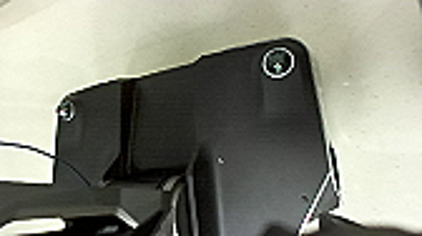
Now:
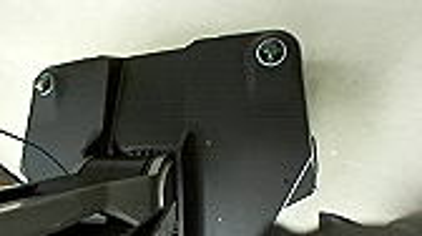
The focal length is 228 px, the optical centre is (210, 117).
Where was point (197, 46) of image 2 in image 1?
[204, 61]
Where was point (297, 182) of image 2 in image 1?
[317, 199]
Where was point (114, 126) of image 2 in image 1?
[131, 147]
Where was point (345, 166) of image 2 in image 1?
[375, 171]
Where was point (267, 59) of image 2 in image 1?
[275, 70]
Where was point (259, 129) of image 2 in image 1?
[272, 144]
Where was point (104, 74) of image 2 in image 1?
[117, 97]
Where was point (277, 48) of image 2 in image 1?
[285, 58]
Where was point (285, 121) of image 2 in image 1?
[299, 135]
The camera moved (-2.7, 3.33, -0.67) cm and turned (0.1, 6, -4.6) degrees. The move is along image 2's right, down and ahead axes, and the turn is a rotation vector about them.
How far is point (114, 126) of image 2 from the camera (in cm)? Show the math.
In image 1: (131, 147)
Lens distortion: small
Without the rotation = (131, 147) rotated by (-0.1, -6, 4.6) degrees = (101, 141)
Parallax in y = 141 - 126 = 15 px
Pixels from centre = 141 - 117 = 24 px
Depth = (focal length * move down - pixels from centre * move ahead) / parallax = (228 * 3.33 - 24 * (-0.67)) / 15 = (759.24 - (-16.08)) / 15 = 775.32 / 15 = 51.7 cm
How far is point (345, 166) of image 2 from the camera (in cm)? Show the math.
In image 1: (375, 171)
Lens distortion: small
Without the rotation = (375, 171) rotated by (-0.1, -6, 4.6) degrees = (337, 179)
Parallax in y = 179 - 166 = 13 px
Pixels from centre = 179 - 117 = 62 px
Depth = (focal length * move down - pixels from centre * move ahead) / parallax = (228 * 3.33 - 62 * (-0.67)) / 13 = (759.24 - (-41.54)) / 13 = 800.78 / 13 = 61.6 cm
